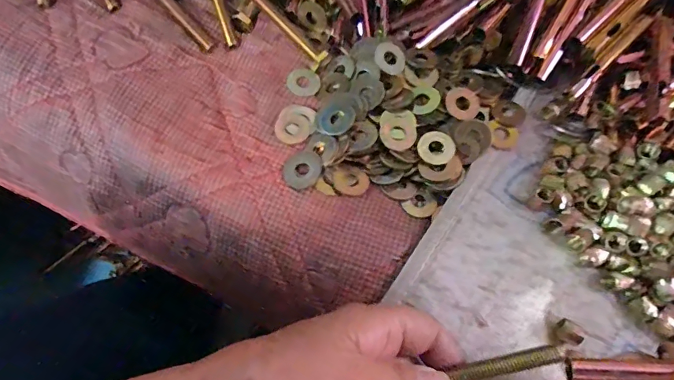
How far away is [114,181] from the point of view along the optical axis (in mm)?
297

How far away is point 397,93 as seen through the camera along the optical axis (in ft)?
1.01

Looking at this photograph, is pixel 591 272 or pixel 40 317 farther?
pixel 40 317

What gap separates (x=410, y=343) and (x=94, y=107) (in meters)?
0.26

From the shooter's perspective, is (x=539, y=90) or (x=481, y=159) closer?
(x=481, y=159)

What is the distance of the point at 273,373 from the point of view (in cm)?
16.4

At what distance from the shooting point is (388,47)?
32.0 cm

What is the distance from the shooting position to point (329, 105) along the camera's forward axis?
30.8cm

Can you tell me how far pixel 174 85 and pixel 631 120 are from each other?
315 mm

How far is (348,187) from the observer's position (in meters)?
0.29

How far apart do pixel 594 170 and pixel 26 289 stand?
2.525 ft

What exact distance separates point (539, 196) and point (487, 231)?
0.04 m

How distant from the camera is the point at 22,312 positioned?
0.65m

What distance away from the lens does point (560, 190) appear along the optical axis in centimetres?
28.5

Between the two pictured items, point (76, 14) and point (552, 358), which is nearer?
point (552, 358)

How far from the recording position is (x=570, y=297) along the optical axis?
10.35 inches

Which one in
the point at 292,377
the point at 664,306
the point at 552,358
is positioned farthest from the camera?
the point at 664,306

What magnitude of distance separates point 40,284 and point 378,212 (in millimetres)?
644

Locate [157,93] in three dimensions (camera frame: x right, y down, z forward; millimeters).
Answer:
(-124, -66, 296)

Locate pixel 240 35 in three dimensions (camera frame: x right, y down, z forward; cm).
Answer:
(-7.5, -11.8, 33.7)

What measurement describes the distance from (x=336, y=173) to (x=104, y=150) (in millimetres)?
162

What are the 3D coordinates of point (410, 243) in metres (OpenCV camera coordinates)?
(0.046, 0.035, 0.272)

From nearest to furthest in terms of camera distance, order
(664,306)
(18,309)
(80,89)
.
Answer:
1. (664,306)
2. (80,89)
3. (18,309)
